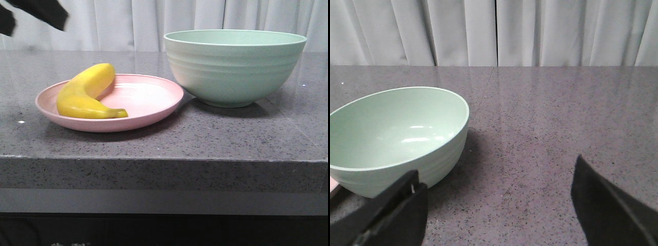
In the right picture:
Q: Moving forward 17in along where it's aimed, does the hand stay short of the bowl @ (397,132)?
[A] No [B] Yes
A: A
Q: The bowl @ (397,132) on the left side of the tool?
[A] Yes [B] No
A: A
